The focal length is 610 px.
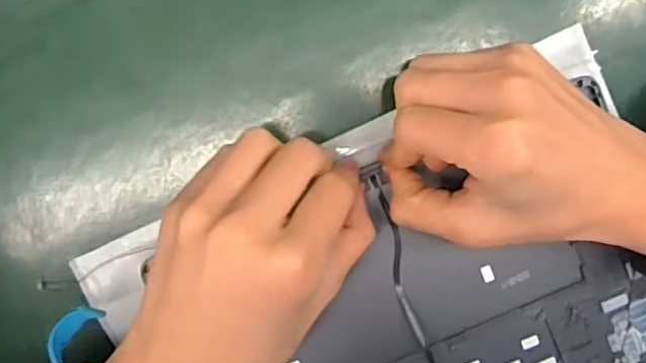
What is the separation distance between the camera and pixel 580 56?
30.7cm

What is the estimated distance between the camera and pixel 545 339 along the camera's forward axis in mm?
327

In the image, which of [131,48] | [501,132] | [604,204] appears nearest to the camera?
[501,132]

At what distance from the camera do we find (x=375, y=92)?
0.317 meters

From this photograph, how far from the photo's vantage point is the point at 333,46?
312 millimetres

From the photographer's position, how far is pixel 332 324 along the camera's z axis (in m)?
0.329

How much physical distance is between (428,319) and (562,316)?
7.4 centimetres

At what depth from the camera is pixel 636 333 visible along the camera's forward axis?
325 millimetres

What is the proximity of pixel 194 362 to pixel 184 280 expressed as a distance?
0.113 ft

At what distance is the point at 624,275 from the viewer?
0.322 metres

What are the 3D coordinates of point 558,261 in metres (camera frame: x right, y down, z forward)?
(0.128, 0.044, 0.322)

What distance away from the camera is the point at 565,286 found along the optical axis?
1.059ft

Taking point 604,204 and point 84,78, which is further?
point 84,78

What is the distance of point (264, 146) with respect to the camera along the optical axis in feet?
0.876

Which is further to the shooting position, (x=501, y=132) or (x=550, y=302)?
(x=550, y=302)

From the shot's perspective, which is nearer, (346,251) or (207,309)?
(207,309)

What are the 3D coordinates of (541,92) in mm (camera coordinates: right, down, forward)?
(94, -38, 252)

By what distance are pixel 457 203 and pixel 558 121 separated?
5.9cm

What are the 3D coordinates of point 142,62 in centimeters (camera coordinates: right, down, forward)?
(-9.1, -6.0, 31.4)

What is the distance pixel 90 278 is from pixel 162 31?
131mm

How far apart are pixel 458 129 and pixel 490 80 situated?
0.026m

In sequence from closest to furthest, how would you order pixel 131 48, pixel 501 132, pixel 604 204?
pixel 501 132 < pixel 604 204 < pixel 131 48

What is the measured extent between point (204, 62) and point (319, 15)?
6.3 centimetres
